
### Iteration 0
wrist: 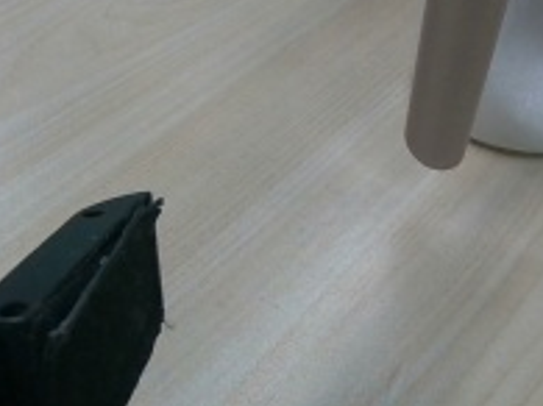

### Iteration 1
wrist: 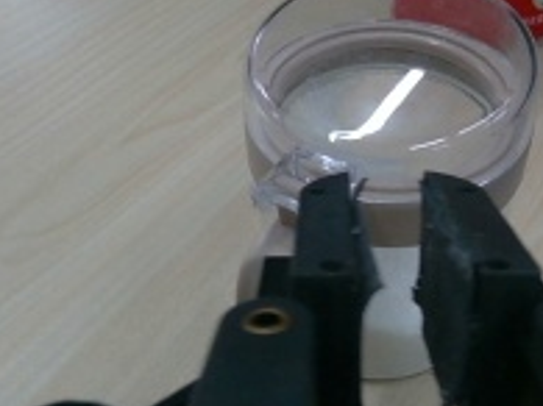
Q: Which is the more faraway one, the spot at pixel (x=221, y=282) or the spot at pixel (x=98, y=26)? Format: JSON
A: {"estimate": "spot at pixel (x=98, y=26)"}
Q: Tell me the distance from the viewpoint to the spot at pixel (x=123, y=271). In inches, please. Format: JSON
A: {"estimate_in": 9.9}
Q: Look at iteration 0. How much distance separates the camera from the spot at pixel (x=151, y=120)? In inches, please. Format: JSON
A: {"estimate_in": 8.4}
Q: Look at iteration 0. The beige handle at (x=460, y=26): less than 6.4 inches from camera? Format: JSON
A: {"estimate": true}
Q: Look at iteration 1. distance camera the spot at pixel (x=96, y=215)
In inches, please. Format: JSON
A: {"estimate_in": 10.7}
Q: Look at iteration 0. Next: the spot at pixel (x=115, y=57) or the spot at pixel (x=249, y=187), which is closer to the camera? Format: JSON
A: {"estimate": "spot at pixel (x=249, y=187)"}
